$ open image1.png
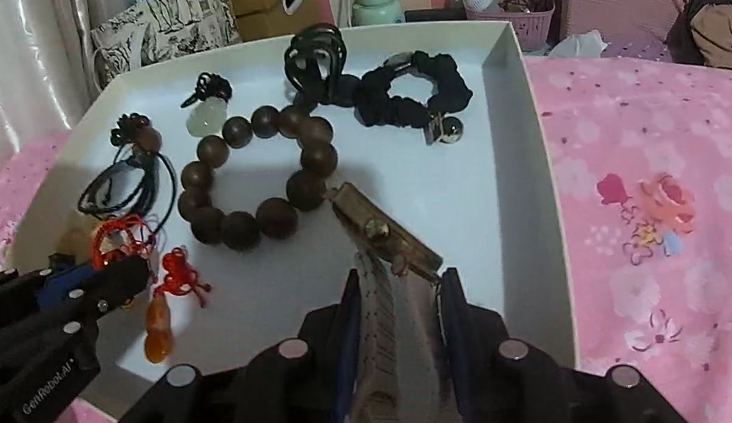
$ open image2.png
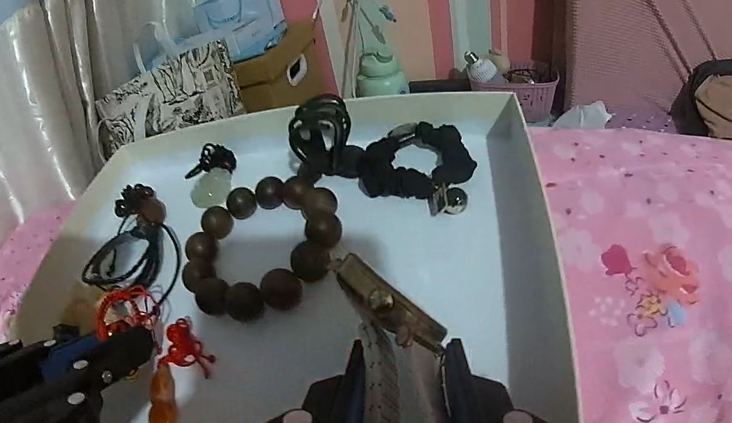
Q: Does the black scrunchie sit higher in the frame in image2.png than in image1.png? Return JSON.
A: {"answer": "no"}
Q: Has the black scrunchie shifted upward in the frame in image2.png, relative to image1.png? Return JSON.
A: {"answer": "no"}
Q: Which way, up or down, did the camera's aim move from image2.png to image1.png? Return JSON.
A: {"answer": "down"}
